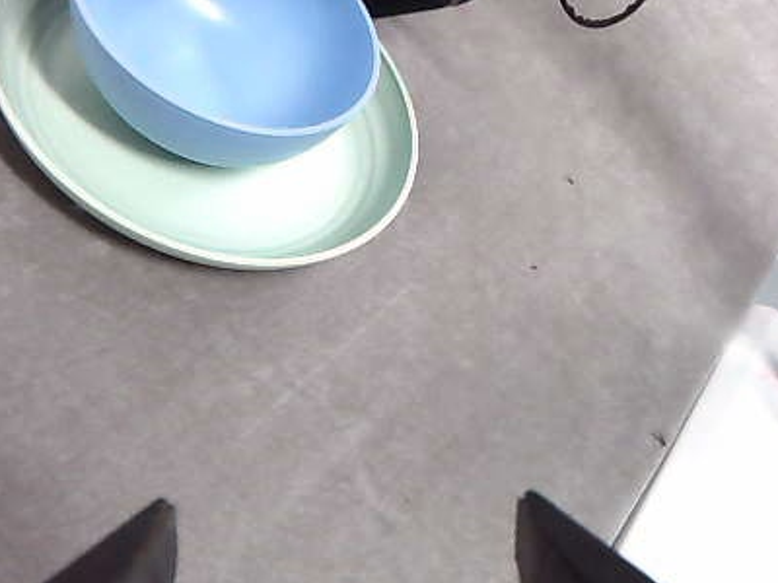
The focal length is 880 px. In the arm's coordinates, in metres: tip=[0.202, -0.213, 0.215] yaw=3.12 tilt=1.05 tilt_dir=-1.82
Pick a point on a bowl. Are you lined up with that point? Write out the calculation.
Bowl: pixel (224, 35)
Going straight down, the gripper lands: below the picture
Offset right in the picture ≈ -0.004 m
Offset up in the picture ≈ 0.326 m
Picture right, in the arm's axes = (cos(yaw), sin(yaw)) = (cos(3.12), sin(3.12)) = (-1.000, 0.022)
Picture up, in the arm's axes = (-sin(yaw), cos(yaw)) = (-0.022, -1.000)
Move = offset right · picture right + offset up · picture up = -0.004 · (-1.000, 0.022) + 0.326 · (-0.022, -1.000) = (-0.003, -0.326) m
Target = tip + move = (0.202, -0.213) + (-0.003, -0.326) = (0.199, -0.539) m
Distance to move = √((-0.003)² + (-0.326)²) = 0.326 m
Lined up (within 0.02 m)? 0.326 ≥ 0.02, so no
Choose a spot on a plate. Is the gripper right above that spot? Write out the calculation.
Plate: pixel (302, 210)
Going straight down, the gripper lands: below the picture
Offset right in the picture ≈ 0.045 m
Offset up in the picture ≈ 0.238 m
Picture right, in the arm's axes = (cos(yaw), sin(yaw)) = (cos(3.12), sin(3.12)) = (-1.000, 0.022)
Picture up, in the arm's axes = (-sin(yaw), cos(yaw)) = (-0.022, -1.000)
Move = offset right · picture right + offset up · picture up = 0.045 · (-1.000, 0.022) + 0.238 · (-0.022, -1.000) = (-0.050, -0.237) m
Target = tip + move = (0.202, -0.213) + (-0.050, -0.237) = (0.152, -0.450) m
Distance to move = √((-0.050)² + (-0.237)²) = 0.242 m
Lined up (within 0.02 m)? 0.242 ≥ 0.02, so no
